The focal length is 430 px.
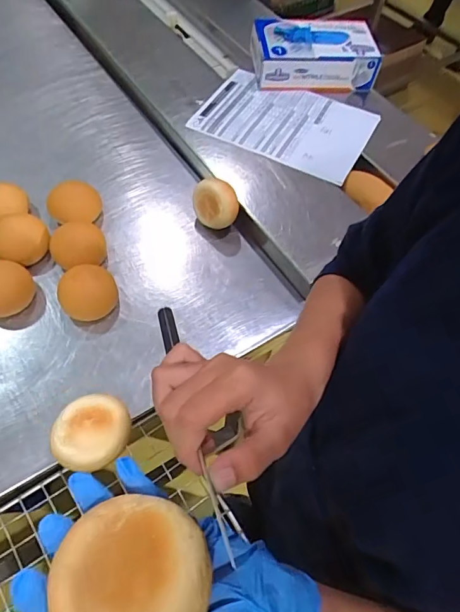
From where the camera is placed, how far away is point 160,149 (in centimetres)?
79.7

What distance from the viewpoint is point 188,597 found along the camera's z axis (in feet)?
0.671

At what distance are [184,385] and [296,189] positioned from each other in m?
0.510

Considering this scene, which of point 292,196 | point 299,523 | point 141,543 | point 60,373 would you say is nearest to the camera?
point 141,543

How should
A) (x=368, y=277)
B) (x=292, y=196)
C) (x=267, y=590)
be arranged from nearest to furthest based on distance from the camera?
(x=267, y=590)
(x=368, y=277)
(x=292, y=196)

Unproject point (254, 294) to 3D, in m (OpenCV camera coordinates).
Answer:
(0.037, -0.016, 0.636)

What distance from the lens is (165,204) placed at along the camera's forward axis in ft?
2.367

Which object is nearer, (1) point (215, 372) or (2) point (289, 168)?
(1) point (215, 372)

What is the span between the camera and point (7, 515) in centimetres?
48.7

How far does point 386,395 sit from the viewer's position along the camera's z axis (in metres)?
0.408

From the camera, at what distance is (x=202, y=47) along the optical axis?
954 millimetres

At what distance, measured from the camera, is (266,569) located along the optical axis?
0.833ft

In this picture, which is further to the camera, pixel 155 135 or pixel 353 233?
pixel 155 135

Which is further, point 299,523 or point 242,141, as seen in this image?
point 242,141

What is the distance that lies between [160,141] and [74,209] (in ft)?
0.836

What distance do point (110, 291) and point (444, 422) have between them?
41.9cm

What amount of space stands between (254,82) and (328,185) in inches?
10.81

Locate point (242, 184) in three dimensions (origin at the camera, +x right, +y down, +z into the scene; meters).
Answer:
(0.020, -0.192, 0.687)

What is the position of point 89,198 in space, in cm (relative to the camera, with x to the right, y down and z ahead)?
(-22.2, -17.0, 68.5)

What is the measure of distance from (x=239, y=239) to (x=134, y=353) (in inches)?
9.62

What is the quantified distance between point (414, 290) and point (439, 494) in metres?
0.179

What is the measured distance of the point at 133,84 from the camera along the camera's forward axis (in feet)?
2.748

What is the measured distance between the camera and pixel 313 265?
2.051 ft
